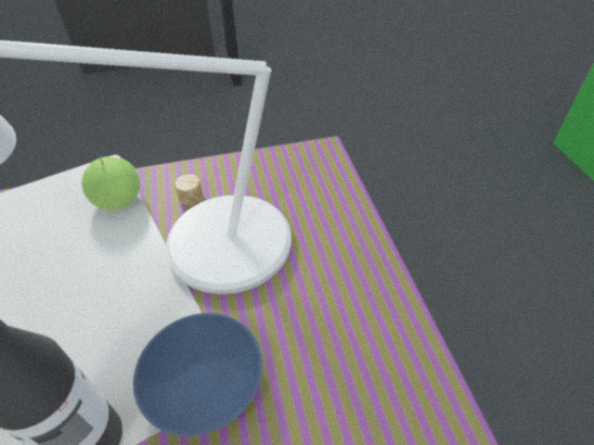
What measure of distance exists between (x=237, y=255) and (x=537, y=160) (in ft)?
5.824

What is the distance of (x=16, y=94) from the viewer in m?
2.314

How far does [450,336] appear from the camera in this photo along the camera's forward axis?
52.36 inches

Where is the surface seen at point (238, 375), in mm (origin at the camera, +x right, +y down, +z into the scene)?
(-57, 152, 435)

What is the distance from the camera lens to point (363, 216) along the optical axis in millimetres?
590

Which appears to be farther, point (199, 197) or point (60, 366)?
point (199, 197)

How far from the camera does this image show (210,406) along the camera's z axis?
0.417 metres

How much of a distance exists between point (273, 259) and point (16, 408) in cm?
29.2

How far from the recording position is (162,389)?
42.6cm

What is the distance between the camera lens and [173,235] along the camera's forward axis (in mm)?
546

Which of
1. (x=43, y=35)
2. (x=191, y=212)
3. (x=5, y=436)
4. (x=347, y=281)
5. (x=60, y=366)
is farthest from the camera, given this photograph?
(x=43, y=35)

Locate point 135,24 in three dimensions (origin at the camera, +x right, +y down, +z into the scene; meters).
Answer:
(-0.850, -1.046, 2.326)

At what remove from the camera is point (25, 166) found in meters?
1.907

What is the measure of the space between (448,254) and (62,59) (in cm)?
141.4

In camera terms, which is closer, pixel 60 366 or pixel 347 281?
pixel 60 366

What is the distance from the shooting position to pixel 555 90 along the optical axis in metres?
2.263

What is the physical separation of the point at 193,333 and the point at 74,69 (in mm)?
2521
